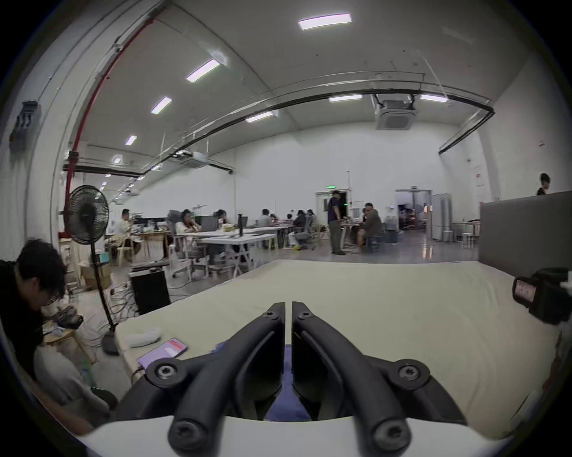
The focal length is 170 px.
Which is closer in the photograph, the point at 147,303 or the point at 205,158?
the point at 147,303

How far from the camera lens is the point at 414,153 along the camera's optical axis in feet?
17.873

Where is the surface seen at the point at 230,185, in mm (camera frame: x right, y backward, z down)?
(-3200, -9133, -2507)

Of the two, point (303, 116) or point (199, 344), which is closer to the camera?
point (199, 344)

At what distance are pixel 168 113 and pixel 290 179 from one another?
610.9cm

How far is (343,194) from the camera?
685.3 centimetres

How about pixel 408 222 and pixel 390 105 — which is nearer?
pixel 390 105

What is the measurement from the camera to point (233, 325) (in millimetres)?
534

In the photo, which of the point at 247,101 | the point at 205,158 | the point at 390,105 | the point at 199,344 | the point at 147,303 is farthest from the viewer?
the point at 205,158

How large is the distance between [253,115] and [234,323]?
15.823 ft

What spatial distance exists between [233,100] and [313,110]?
3.176 m

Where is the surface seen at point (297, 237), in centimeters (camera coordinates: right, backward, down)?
(33.5, -495.0, 23.9)

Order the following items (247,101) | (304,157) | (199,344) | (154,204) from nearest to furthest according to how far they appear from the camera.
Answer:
1. (199,344)
2. (247,101)
3. (304,157)
4. (154,204)

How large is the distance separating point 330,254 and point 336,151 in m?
4.986

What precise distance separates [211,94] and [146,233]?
4.861 metres

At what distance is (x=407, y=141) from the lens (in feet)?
18.066

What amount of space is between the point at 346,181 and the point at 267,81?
4.971 metres

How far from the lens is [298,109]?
5.751 metres

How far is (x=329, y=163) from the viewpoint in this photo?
7.002 meters

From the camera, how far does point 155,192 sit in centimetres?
908.2

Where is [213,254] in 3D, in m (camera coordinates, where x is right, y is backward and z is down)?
(-1.149, -2.491, 0.405)

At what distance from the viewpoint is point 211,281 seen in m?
2.284

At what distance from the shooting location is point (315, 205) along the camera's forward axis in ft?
24.149
